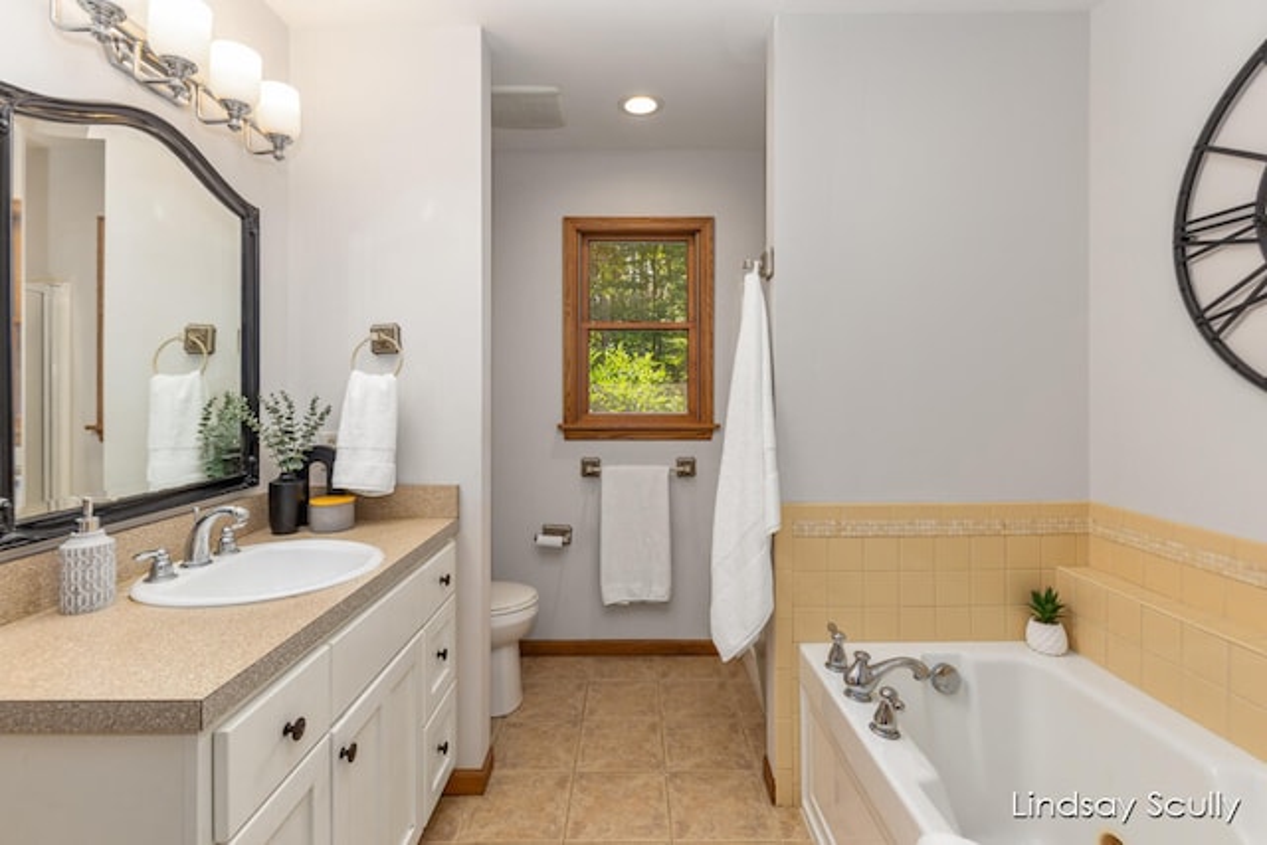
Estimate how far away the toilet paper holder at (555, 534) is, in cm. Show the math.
Endpoints: (534, 536), (572, 537)
Real span ≈ 17.9 cm
Span in pixels = sqrt((572 - 534)^2 + (537 - 536)^2) = 38 px
Focal length ≈ 620 px
Depth = focal length * real span / span in pixels = 620 * 17.9 / 38 = 292.1 cm
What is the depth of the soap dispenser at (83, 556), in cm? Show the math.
Endpoints: (87, 497), (85, 614)
Real span ≈ 21.3 cm
Span in pixels = sqrt((87 - 85)^2 + (614 - 497)^2) = 117 px
Depth = focal length * real span / span in pixels = 620 * 21.3 / 117 = 112.9 cm
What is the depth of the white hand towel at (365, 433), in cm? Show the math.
Endpoints: (374, 373), (361, 495)
Real span ≈ 36.0 cm
Span in pixels = sqrt((374 - 361)^2 + (495 - 373)^2) = 123 px
Depth = focal length * real span / span in pixels = 620 * 36.0 / 123 = 181.5 cm
